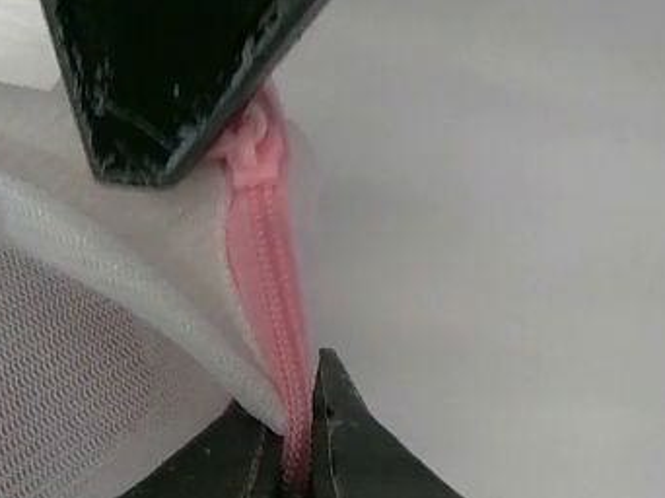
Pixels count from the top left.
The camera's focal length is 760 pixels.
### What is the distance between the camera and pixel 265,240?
4.2 inches

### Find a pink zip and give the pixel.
267,253

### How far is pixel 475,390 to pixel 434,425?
1.0 inches

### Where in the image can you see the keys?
Not in view

